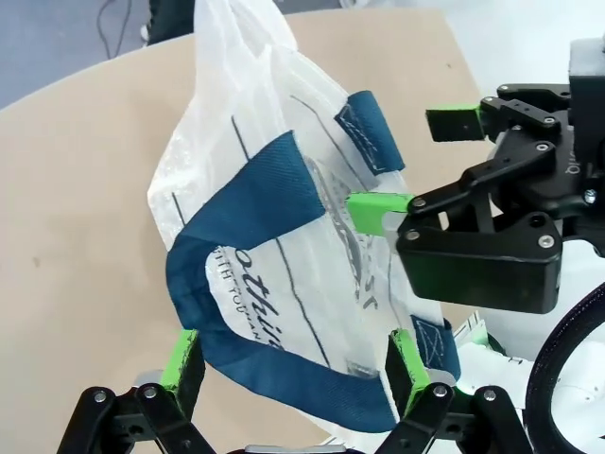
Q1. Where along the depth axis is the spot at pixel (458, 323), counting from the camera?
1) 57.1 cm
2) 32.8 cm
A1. 1

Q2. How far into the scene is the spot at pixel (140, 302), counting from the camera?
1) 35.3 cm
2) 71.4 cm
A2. 1

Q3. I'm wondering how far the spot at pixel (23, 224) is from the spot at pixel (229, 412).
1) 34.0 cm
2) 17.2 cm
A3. 1

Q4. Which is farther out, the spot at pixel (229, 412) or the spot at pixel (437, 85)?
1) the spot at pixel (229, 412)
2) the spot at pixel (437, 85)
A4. 2

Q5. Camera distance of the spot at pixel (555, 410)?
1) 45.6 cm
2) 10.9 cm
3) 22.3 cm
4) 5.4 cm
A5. 1

